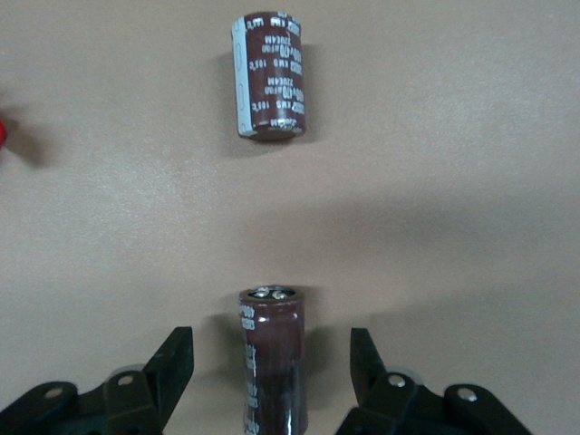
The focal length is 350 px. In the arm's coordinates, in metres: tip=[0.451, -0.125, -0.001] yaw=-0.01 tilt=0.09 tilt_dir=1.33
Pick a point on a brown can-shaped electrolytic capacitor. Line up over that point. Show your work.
Brown can-shaped electrolytic capacitor: at (272, 358)
Where the gripper would land: (270, 354)
Gap right in the picture ≈ 0.002 m
Gap up in the picture ≈ 0.006 m
Picture right, in the arm's axes = (cos(yaw), sin(yaw)) = (cos(-0.01), sin(-0.01)) = (1.000, -0.010)
Picture up, in the arm's axes = (-sin(yaw), cos(yaw)) = (0.010, 1.000)
Move = gap right × picture right + gap up × picture up = 0.002 × (1.000, -0.010) + 0.006 × (0.010, 1.000) = (0.002, 0.006) m
Target = tip + move = (0.451, -0.125) + (0.002, 0.006) = (0.453, -0.119) m
Length of the move = √(0.002² + 0.006²) = 0.006 m
Lined up before the move (within 0.02 m)? 0.006 < 0.02, so yes
